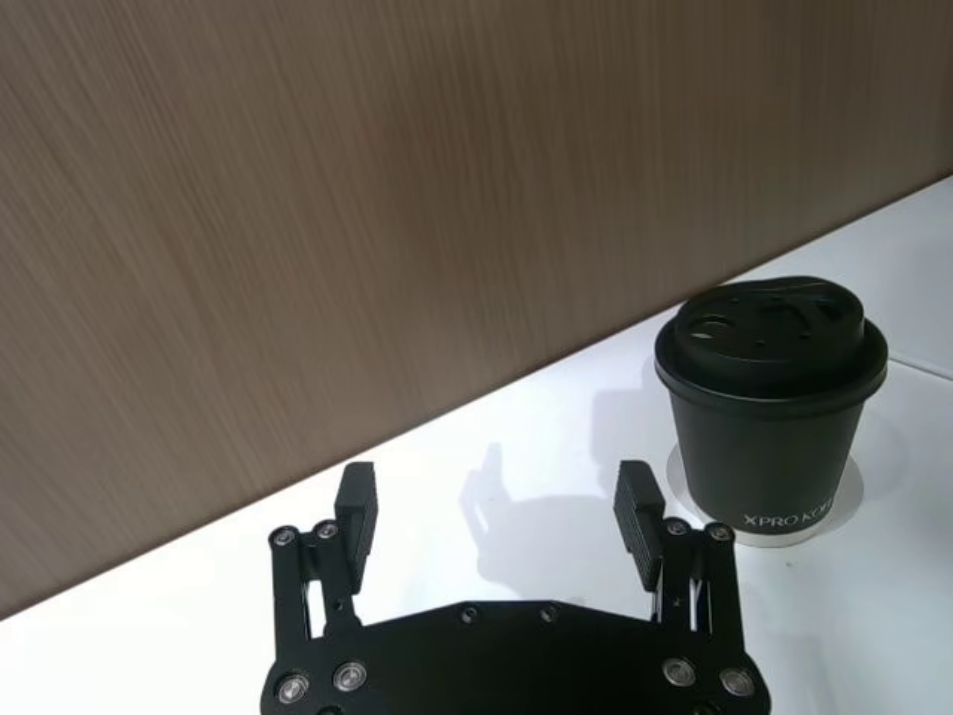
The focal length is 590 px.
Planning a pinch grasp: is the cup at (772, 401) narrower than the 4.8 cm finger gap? No.
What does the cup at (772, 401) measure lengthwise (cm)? Roughly 11.6 cm.
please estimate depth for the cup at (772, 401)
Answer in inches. Roughly 8.3 in.
